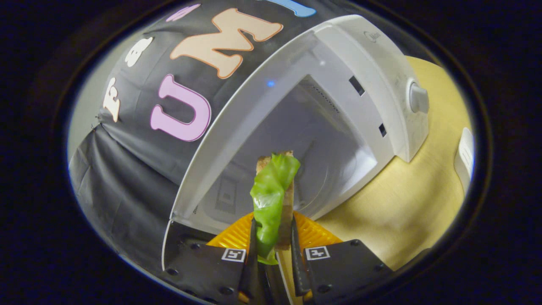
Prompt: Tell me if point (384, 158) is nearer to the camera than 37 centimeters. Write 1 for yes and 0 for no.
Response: 1

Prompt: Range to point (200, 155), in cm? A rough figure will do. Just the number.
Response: 11

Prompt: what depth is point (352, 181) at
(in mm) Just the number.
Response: 187

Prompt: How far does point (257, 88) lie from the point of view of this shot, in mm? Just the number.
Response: 90

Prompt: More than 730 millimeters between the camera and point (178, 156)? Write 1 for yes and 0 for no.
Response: 0

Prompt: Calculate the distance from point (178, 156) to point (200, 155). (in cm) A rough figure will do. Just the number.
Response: 60

